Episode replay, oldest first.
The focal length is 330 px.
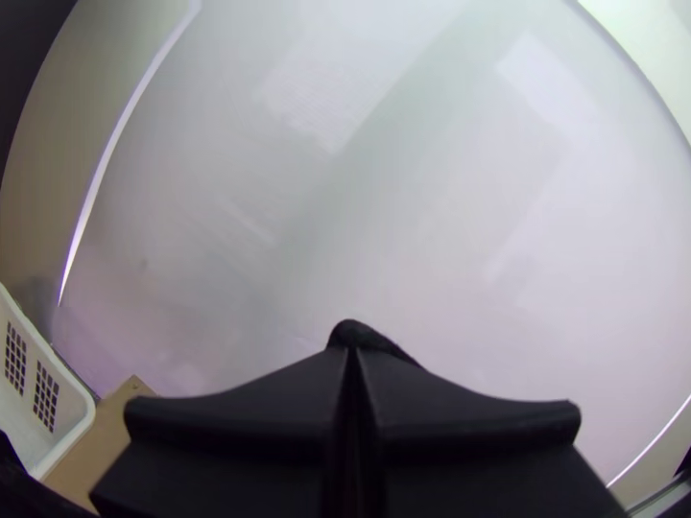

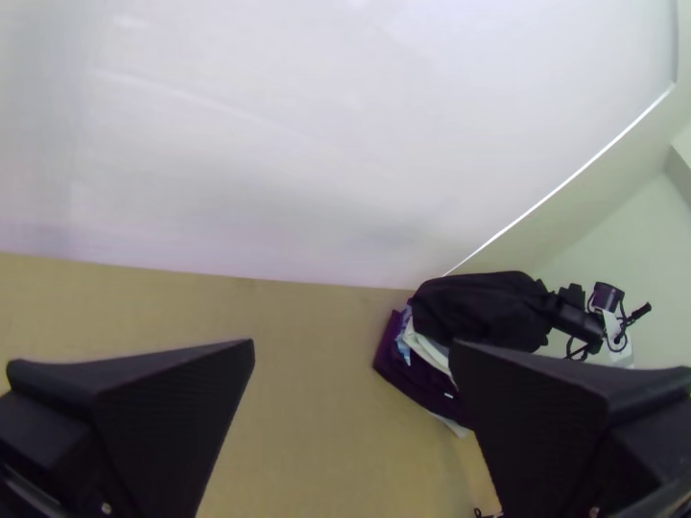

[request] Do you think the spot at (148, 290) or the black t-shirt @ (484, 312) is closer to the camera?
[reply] the spot at (148, 290)
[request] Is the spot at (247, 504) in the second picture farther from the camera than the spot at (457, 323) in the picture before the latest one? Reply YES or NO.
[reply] NO
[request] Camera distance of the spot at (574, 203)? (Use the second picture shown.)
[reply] 46 inches
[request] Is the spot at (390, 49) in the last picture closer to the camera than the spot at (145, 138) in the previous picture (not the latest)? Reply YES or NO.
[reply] YES
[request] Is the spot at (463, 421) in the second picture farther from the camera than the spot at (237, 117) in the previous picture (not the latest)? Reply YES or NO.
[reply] YES
